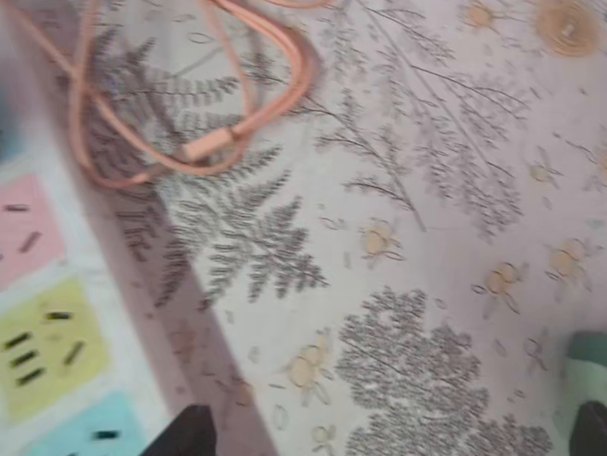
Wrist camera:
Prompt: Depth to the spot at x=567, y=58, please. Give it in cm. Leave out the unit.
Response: 24.3

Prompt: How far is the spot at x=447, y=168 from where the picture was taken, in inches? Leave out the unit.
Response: 9.2

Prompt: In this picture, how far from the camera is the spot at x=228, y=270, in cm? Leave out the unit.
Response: 22.9

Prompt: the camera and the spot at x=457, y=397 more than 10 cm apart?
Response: Yes.

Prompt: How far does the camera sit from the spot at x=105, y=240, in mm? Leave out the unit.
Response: 207

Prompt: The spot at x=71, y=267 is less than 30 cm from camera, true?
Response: Yes.

